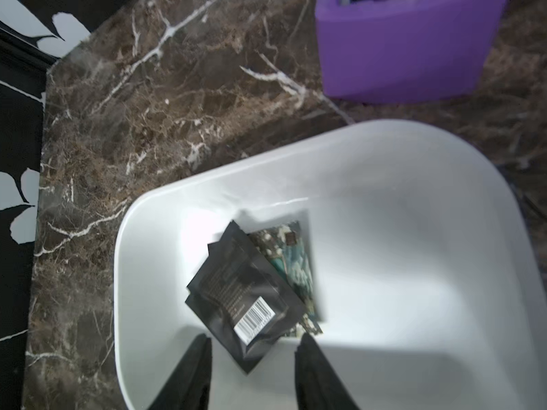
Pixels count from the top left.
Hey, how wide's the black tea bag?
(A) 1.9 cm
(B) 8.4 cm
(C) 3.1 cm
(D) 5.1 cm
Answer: B
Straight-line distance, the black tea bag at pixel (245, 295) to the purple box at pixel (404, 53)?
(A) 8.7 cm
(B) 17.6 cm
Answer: B
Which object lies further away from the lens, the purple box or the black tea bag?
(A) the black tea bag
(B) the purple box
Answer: A
